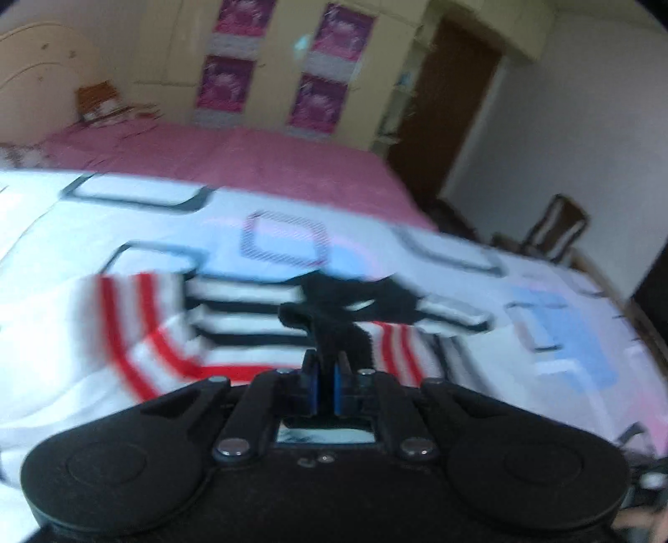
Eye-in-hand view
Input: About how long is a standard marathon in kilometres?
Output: About 42 kilometres
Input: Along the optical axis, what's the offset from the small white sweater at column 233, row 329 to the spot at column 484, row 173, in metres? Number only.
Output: 2.66
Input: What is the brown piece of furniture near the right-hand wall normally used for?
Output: Sitting on
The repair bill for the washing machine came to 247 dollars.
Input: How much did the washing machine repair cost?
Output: 247 dollars
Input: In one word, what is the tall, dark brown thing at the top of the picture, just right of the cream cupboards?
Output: Door
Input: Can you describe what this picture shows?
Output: A black gripper is held over a striped garment lying on a pale patterned cloth, with a pink-covered bed, cupboards and a chair in the room behind.
